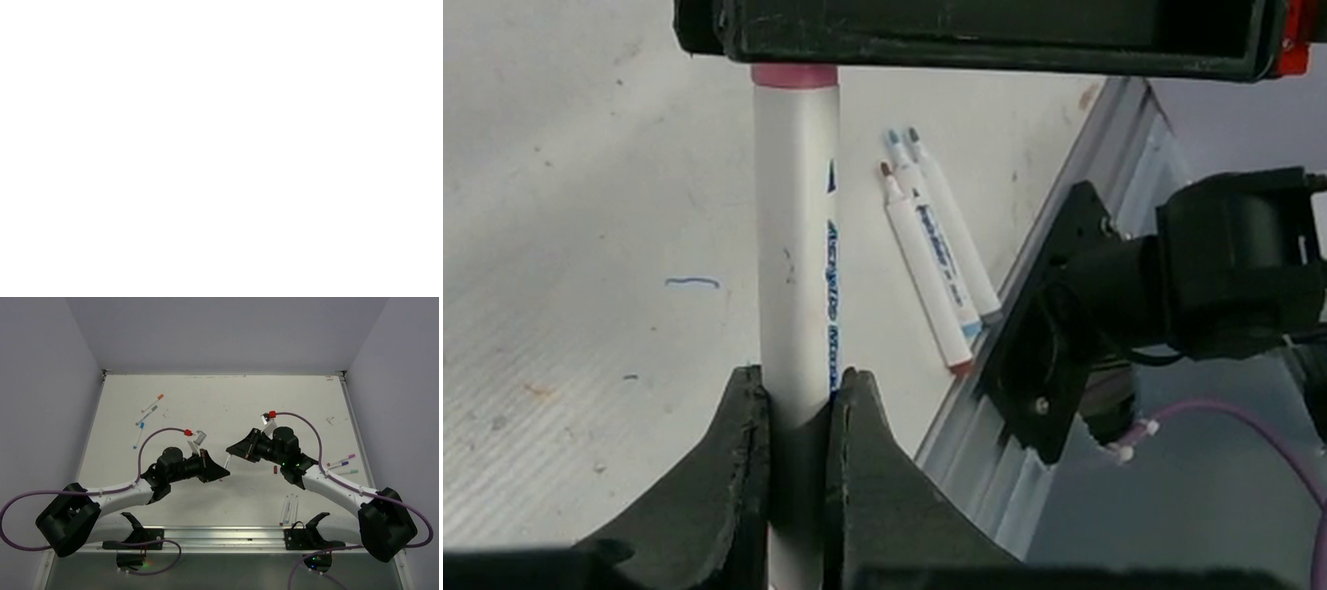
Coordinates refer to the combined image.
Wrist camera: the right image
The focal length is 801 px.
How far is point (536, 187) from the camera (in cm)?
26.1
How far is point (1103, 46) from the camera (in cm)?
12.0
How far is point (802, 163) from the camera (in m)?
0.110
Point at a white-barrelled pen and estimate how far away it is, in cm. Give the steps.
Pixel: (797, 244)
Edge pixels: (762, 343), (838, 341)
Size in the image = sqrt((838 - 762)**2 + (343 - 341)**2) = 76 px
Real size ~ 1.1 cm
Depth = focal length * real size / size in the image = 801 * 1.1 / 76 = 11.6 cm
